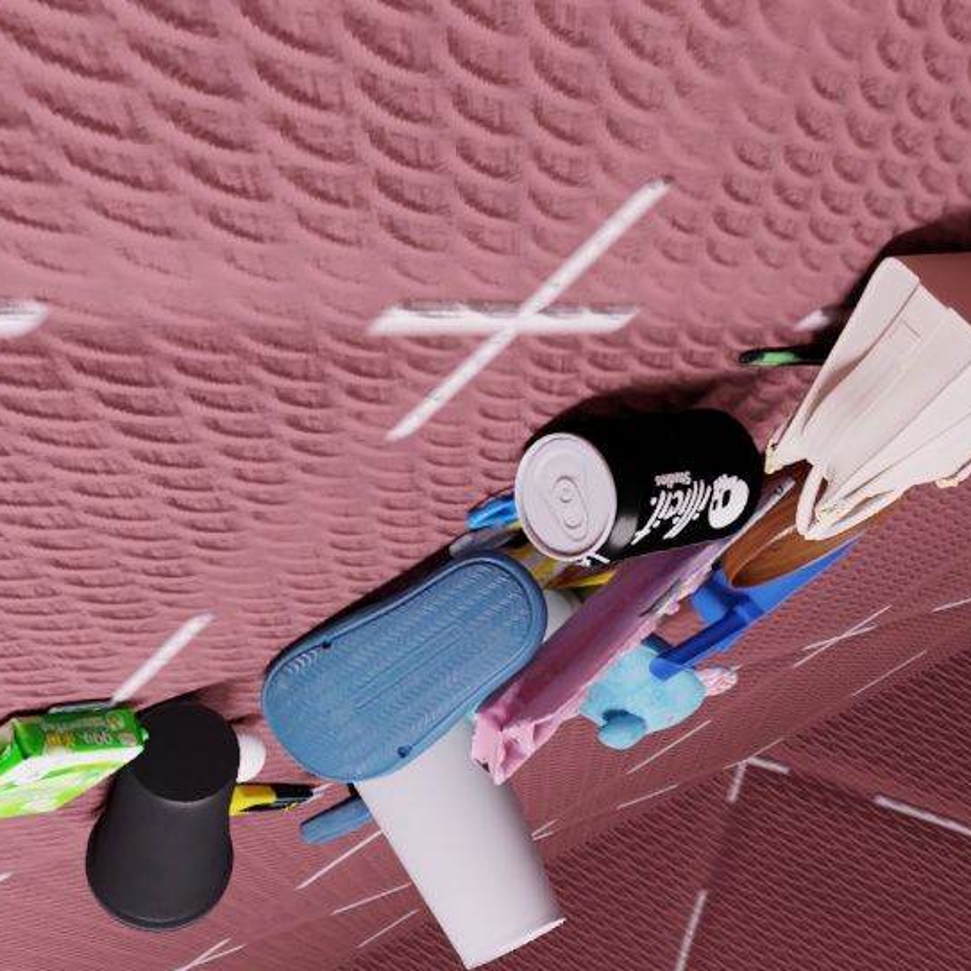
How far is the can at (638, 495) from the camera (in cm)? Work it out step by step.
Edges: (514, 498), (764, 474)
Real size parallel to the image plane ≈ 14.5 cm
Size in pixels = √((764 - 514)² + (498 - 474)²) = 251 px
Focal length ≈ 1640 px
Depth = focal length × real size / size in pixels = 1640 × 14.5 / 251 = 94.7 cm
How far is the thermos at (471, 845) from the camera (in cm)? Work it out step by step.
Edges: (413, 759), (525, 944)
Real size parallel to the image plane ≈ 16.2 cm
Size in pixels = √((525 - 413)² + (944 - 759)²) = 216 px
Depth = focal length × real size / size in pixels = 1640 × 16.2 / 216 = 123.0 cm
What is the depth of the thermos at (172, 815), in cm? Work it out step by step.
Edges: (220, 713), (131, 927)
Real size parallel to the image plane ≈ 15.7 cm
Size in pixels = √((220 - 131)² + (927 - 713)²) = 232 px
Depth = focal length × real size / size in pixels = 1640 × 15.7 / 232 = 111.0 cm
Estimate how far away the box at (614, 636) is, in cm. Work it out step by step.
Edges: (738, 536), (500, 784)
Real size parallel to the image plane ≈ 22.2 cm
Size in pixels = √((738 - 500)² + (784 - 536)²) = 344 px
Depth = focal length × real size / size in pixels = 1640 × 22.2 / 344 = 105.8 cm
